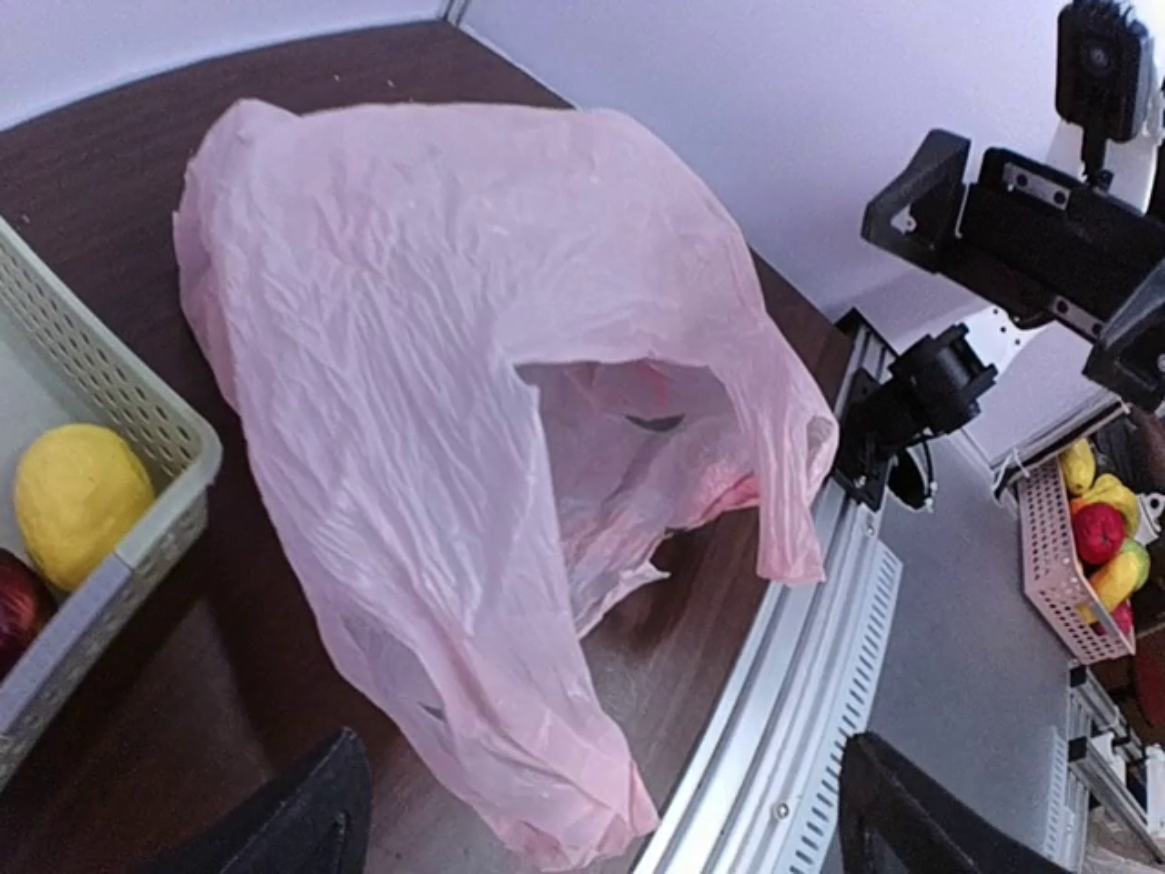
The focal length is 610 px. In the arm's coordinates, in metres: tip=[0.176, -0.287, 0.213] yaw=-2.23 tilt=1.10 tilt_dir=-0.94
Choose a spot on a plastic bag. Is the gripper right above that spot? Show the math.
Plastic bag: pixel (496, 350)
Where the gripper would land: (514, 784)
Offset right in the image ≈ -0.027 m
Offset up in the image ≈ 0.083 m
Image right, in the arm's axes = (cos(yaw), sin(yaw)) = (cos(-2.23), sin(-2.23)) = (-0.612, -0.790)
Image up, in the arm's axes = (-sin(yaw), cos(yaw)) = (0.790, -0.612)
Move = offset right × image right + offset up × image up = -0.027 × (-0.612, -0.790) + 0.083 × (0.790, -0.612) = (0.082, -0.029) m
Goal = tip + move = (0.176, -0.287) + (0.082, -0.029) = (0.258, -0.316) m
Length of the move = √(0.082² + (-0.029)²) = 0.087 m
Lined up (within 0.02 m)? 0.087 ≥ 0.02, so no
